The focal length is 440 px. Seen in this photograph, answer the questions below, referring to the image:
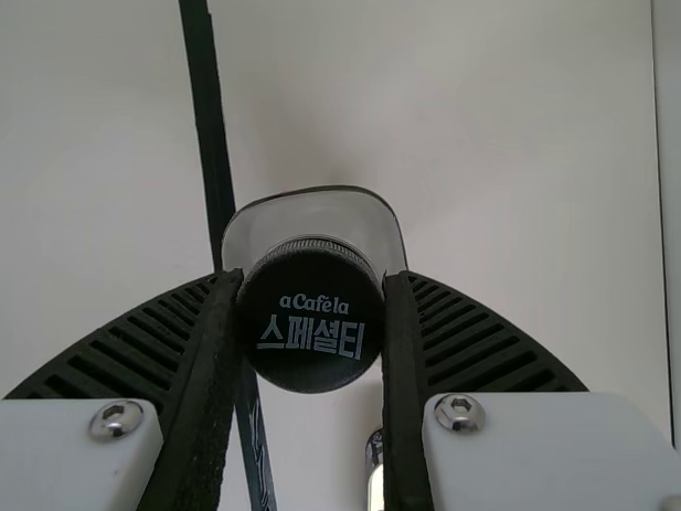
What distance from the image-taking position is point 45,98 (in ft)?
0.944

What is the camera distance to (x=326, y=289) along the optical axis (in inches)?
4.04

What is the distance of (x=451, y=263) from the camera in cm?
30.5

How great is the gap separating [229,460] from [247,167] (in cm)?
20.9

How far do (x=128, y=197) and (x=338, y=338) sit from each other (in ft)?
0.804

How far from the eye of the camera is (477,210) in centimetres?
30.3

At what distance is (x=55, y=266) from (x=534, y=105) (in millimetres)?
349

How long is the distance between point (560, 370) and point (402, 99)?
253mm

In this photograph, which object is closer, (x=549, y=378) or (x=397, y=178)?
(x=549, y=378)

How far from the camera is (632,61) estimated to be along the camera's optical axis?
11.77 inches

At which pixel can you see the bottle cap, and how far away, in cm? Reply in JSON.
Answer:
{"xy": [311, 321], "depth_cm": 10.4}

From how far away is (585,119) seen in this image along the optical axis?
30.1 centimetres

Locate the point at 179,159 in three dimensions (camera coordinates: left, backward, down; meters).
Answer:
(0.109, -0.293, -0.065)

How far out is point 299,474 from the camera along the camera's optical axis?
314mm

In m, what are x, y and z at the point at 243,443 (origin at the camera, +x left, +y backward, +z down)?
(0.070, -0.311, 0.135)

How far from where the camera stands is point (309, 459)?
31.3 centimetres
